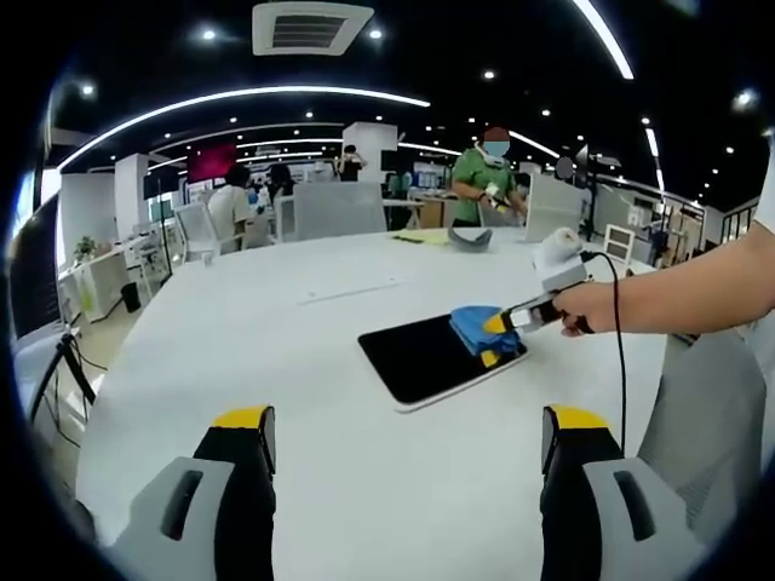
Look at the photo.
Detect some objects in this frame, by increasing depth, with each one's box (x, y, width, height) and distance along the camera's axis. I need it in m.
1. black tablet: [358, 315, 170, 94]; 0.348 m
2. gray office chair: [293, 182, 93, 59]; 1.080 m
3. yellow paper: [391, 230, 57, 16]; 1.110 m
4. red display screen: [188, 144, 48, 39]; 1.855 m

